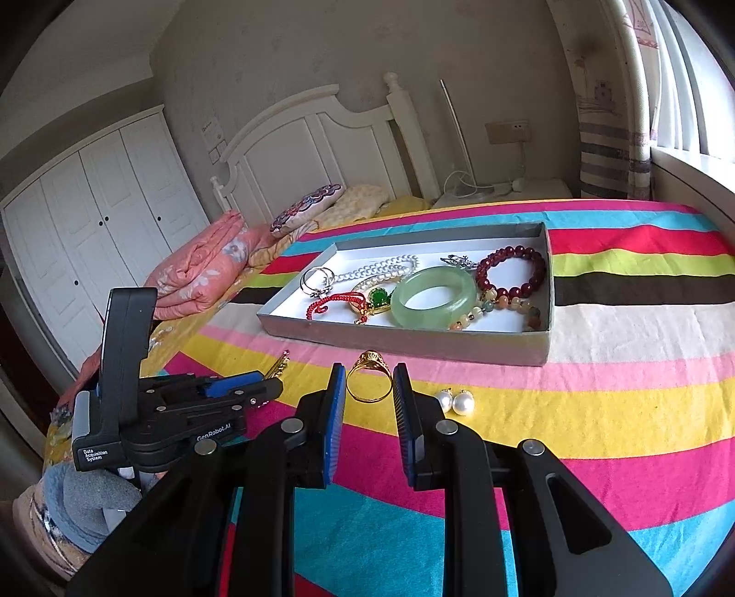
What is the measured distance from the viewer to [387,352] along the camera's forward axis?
0.740 ft

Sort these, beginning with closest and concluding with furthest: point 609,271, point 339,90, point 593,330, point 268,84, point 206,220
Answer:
point 593,330
point 609,271
point 339,90
point 268,84
point 206,220

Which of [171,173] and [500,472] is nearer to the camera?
[500,472]

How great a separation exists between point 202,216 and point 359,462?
254.7cm

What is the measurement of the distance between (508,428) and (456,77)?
3.802 feet

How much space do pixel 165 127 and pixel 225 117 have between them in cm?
88.9

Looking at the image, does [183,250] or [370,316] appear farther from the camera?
[183,250]

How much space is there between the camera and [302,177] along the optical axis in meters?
1.375

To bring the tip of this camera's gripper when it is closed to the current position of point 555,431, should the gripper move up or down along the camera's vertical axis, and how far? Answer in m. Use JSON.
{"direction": "down", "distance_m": 0.035}

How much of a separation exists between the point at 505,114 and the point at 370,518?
1.184m

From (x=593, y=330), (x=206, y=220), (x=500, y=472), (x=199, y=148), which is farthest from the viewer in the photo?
(x=206, y=220)

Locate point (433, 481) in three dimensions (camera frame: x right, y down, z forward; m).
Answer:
(0.017, 0.048, 0.063)

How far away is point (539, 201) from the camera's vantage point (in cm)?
37.1

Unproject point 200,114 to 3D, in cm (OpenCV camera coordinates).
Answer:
(-121.9, -136.4, 141.6)

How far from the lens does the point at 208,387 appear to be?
0.670 feet

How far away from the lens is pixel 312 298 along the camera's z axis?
0.351m

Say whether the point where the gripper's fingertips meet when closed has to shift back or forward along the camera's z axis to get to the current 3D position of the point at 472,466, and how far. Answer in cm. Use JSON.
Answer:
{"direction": "back", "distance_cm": 7.0}

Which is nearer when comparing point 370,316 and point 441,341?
point 441,341

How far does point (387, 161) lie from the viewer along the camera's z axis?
1.128m

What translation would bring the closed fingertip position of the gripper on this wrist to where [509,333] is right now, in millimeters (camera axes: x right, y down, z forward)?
(83, -19, 27)

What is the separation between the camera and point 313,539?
0.118 m

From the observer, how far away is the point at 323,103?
1.052 m

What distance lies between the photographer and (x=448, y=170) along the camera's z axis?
1.053m

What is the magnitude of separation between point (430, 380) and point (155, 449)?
182 millimetres

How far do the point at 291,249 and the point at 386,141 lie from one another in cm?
78.4

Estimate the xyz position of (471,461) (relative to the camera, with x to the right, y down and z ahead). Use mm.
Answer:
(26, 40, 61)

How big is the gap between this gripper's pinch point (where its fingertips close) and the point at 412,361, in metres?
0.089
